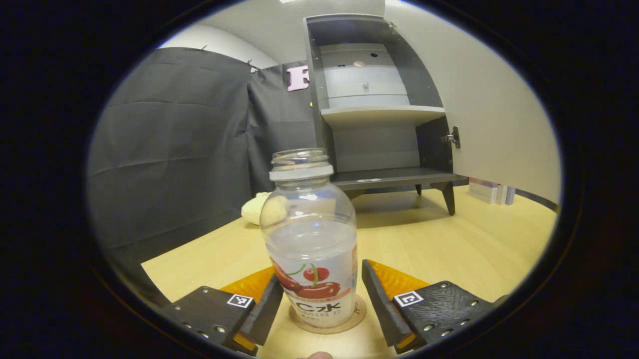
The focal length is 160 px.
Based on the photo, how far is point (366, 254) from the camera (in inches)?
10.62

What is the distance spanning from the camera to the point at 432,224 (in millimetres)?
322

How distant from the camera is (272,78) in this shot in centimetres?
104.6

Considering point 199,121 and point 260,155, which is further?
point 260,155

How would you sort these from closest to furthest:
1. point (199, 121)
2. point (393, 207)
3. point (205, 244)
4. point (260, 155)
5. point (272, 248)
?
point (272, 248) < point (205, 244) < point (393, 207) < point (199, 121) < point (260, 155)

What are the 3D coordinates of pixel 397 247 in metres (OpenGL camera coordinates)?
(0.156, -0.149, -0.267)

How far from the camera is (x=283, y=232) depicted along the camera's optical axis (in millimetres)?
89

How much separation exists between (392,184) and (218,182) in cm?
89.7

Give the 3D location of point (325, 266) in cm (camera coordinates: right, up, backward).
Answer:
(0.3, -5.8, -8.4)

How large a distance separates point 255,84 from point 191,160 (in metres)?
0.918

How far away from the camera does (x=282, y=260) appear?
8.7 cm

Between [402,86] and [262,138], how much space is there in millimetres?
906

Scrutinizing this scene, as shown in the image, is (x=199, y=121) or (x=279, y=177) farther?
(x=199, y=121)

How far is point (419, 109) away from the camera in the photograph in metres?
0.297

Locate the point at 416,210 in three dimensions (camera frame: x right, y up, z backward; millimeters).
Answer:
(306, -101, -430)

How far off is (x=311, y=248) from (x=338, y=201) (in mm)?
37

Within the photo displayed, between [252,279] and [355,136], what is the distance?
0.578 meters

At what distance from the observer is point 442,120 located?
310 mm

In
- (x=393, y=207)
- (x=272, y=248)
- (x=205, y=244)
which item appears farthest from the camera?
(x=393, y=207)

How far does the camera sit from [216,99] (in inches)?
30.74

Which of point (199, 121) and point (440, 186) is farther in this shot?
point (199, 121)

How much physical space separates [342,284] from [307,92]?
123.4 centimetres

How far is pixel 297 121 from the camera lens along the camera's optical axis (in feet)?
3.229
